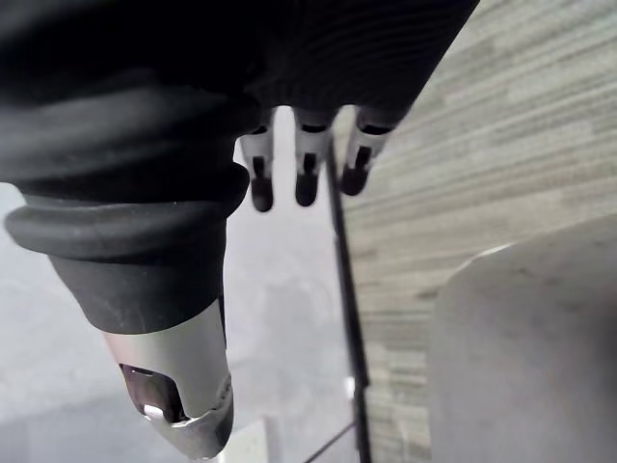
Q1. For the point at x=479, y=24 and the point at x=566, y=118, which is farther from the camera?
A1. the point at x=479, y=24

Q2. depth of the point at x=442, y=238
(Unit: millimetres)
A2. 562 mm

Q3. The point at x=438, y=68 vs the point at x=488, y=324, which is nearer the lens?
A3. the point at x=488, y=324

Q4. Depth to the point at x=79, y=301, please. (Unit: millimetres)
A4. 60 mm

Q5. In this picture, how far from the camera is the point at x=422, y=367? (Unit: millimetres)
A5. 571 mm

Q6. If you stretched a string from the point at x=422, y=367 straight to the point at x=566, y=118, how long would it be? (Unit: millimetres)
A6. 495 mm

